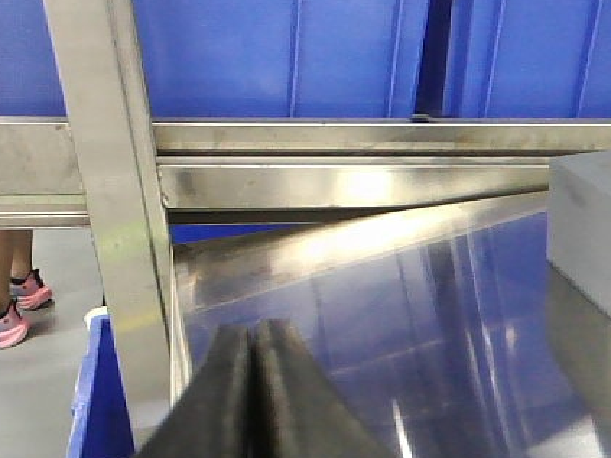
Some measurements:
Pixel 32,117: less than 100 centimeters from camera? Answer yes or no. yes
Find the distance between pixel 431,113 and the camera. 80.7 centimeters
What distance separates pixel 441,161 from the camera? 67.5 centimeters
Depth to pixel 32,7, please. 61.4 centimeters
Which is at a greater distance from the camera, pixel 0,337 or pixel 275,428? pixel 0,337
Looking at this photo, what's the depth of pixel 12,341? 199.1 centimeters
